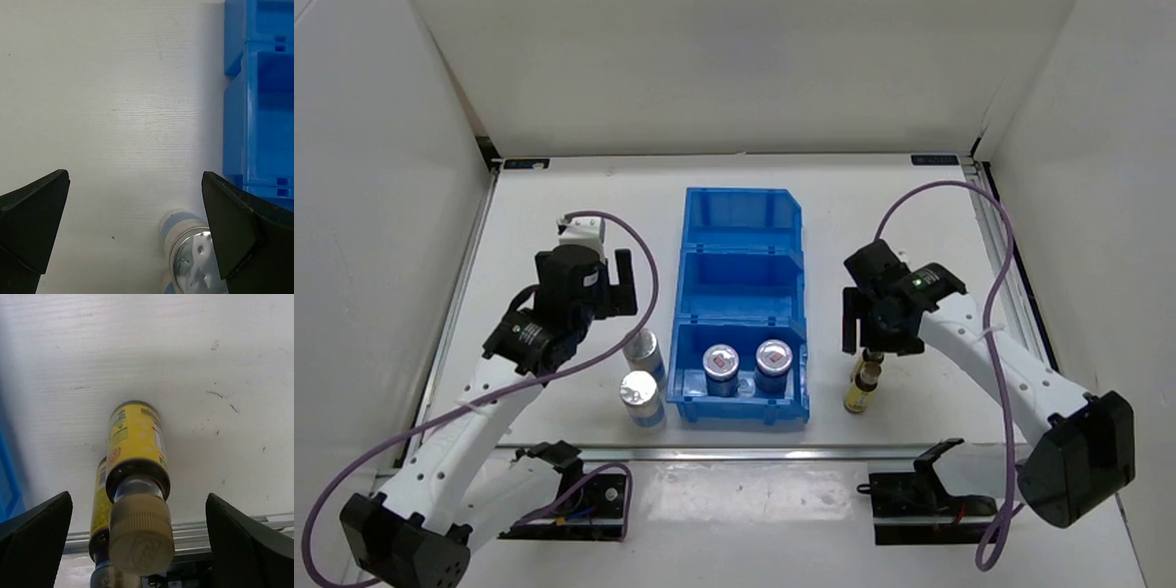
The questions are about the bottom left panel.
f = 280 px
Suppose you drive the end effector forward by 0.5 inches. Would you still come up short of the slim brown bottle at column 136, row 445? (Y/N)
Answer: Y.
